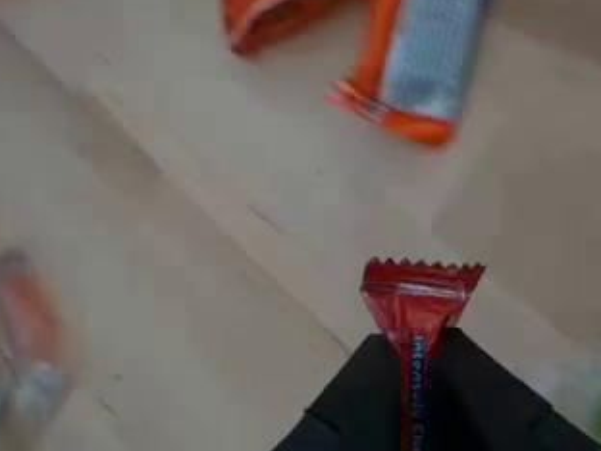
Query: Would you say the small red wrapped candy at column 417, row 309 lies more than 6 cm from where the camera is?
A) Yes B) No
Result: A
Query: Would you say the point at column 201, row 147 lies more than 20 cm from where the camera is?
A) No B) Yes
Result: B
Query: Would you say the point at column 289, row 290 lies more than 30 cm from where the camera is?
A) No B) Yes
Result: A
